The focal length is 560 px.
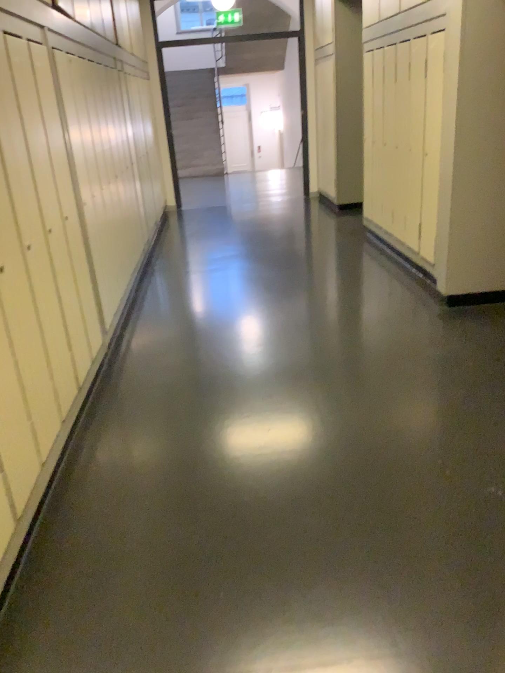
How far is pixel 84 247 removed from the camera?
3.13 metres

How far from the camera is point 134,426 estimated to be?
279 centimetres

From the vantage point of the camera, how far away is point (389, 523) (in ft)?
6.66

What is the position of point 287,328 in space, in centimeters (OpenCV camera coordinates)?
(24, 0, 382)

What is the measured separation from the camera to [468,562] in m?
1.83

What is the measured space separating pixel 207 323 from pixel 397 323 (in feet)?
4.32

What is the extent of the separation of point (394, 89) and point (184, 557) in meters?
4.16

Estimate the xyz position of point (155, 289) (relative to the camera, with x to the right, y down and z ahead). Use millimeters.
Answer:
(-821, -341, 4785)

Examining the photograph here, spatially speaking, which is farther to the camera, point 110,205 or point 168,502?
point 110,205

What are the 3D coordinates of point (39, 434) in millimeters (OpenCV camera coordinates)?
(-827, 409, 2189)

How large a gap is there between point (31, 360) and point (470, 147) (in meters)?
2.89

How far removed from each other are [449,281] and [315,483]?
212 centimetres

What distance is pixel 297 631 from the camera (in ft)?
5.41

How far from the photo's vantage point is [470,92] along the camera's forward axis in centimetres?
339

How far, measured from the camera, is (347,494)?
2.19 meters

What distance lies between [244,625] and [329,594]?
28cm

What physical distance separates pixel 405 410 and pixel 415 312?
1329 millimetres

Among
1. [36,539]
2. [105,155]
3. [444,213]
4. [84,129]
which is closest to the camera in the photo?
[36,539]

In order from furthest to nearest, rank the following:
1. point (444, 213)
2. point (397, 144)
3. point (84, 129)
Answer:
1. point (397, 144)
2. point (444, 213)
3. point (84, 129)

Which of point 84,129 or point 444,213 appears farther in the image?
point 444,213

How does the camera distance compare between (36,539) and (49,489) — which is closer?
(36,539)

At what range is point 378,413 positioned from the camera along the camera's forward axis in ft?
8.95

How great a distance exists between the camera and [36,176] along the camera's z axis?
2.39 metres
